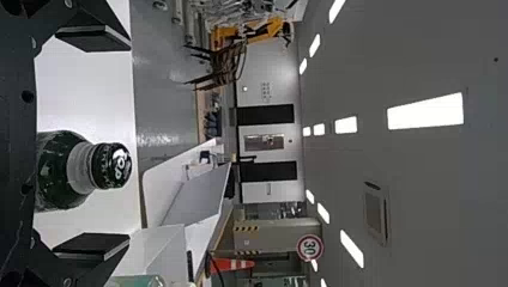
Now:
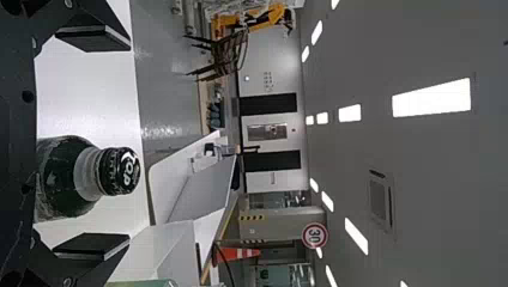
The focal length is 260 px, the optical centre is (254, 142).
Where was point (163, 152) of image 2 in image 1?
[158, 159]
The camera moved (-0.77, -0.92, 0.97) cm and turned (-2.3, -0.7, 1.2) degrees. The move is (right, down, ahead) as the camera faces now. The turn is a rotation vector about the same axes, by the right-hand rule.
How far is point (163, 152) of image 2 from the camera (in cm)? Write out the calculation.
Match in image 1: (158, 159)
Lens distortion: small
Corrected for the turn = (158, 159) rotated by (2.3, 0.7, -1.2) degrees = (162, 150)
Shift in y = 150 − 152 = -2 px, too small to triangulate
Depth ≈ 259.9 cm
